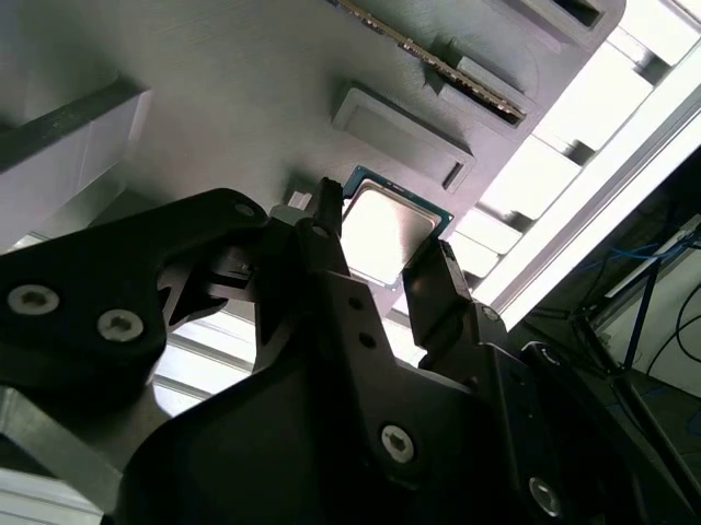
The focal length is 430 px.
What is the direct line distance between the spot at 210,163 and the cpu @ 392,229? I need it in m. Number only.
0.088
Distance of the spot at 181,84 from the lens? I need it in m. Number only.
0.168
Estimate the distance between the camera and the spot at 148,316. I need it in m. Number only.
0.071
camera distance: the spot at 338,173 less than the cpu @ 392,229? True or false?
false
Assess if the spot at 288,171 is at a larger distance from the camera than the spot at 617,342. True or false?
false
What's the as-the-crow-flies distance from the spot at 288,171 to the spot at 237,184? I need it in m. Number only.
0.024
